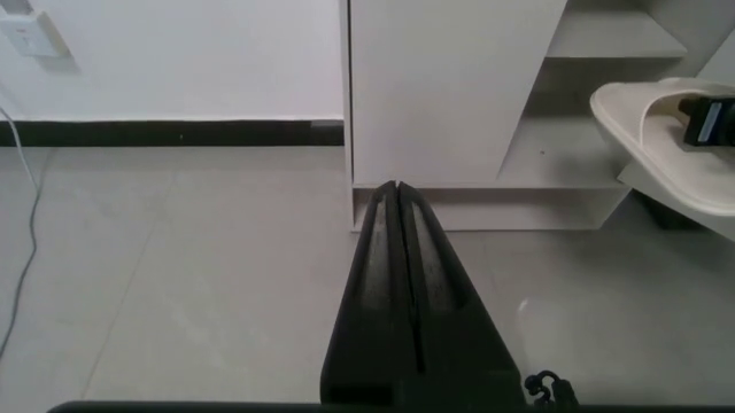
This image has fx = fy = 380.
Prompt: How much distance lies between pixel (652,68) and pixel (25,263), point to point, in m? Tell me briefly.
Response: Somewhere around 0.934 m.

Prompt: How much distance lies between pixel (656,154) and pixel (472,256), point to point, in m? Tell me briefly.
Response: Somewhere around 0.331 m.

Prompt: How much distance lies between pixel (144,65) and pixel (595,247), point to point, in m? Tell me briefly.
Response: Somewhere around 0.795 m.

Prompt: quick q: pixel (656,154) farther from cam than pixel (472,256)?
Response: no

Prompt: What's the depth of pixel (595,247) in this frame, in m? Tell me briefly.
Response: Around 0.608 m.

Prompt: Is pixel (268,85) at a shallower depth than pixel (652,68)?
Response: no

